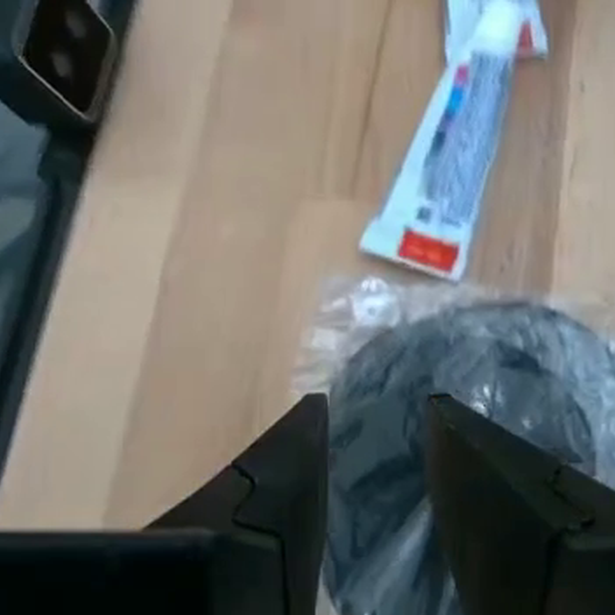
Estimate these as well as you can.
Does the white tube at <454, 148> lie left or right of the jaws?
Right
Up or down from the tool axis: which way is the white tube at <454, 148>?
Up
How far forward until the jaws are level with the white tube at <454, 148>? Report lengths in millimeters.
About 104mm
